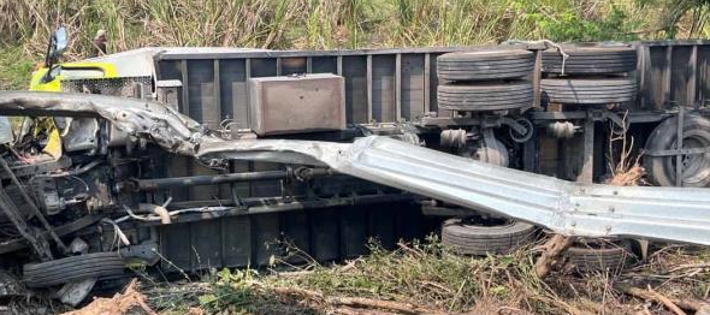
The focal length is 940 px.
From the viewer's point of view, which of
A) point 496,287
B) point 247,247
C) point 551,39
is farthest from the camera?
point 551,39

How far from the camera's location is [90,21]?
607 inches

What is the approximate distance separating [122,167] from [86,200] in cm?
41

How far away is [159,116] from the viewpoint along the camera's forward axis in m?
7.19

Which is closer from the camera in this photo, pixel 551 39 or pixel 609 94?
pixel 609 94

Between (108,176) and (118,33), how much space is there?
7255mm

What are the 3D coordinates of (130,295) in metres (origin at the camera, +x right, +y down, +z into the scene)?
(-1.65, 1.01, 6.83)

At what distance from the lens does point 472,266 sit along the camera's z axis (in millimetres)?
7524

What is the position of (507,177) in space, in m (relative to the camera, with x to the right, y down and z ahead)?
(0.94, 0.12, 5.88)

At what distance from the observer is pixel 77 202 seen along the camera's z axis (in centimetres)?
785

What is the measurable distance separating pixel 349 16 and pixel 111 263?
8.62 m

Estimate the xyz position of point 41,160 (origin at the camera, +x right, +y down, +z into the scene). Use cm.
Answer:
(-269, 3, 794)

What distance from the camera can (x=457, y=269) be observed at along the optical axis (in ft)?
24.7

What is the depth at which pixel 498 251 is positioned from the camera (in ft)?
25.2

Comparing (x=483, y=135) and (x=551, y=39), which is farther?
(x=551, y=39)

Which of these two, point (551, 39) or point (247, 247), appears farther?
point (551, 39)

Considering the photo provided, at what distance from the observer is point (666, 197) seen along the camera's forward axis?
5526 millimetres

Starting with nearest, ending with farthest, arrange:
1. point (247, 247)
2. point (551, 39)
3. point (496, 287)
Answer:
point (496, 287) < point (247, 247) < point (551, 39)

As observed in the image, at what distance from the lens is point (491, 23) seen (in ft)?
49.5

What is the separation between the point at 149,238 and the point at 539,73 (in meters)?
3.84

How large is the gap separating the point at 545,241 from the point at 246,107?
2.90 metres

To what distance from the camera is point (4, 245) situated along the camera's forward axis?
299 inches

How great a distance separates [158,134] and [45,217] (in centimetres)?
145
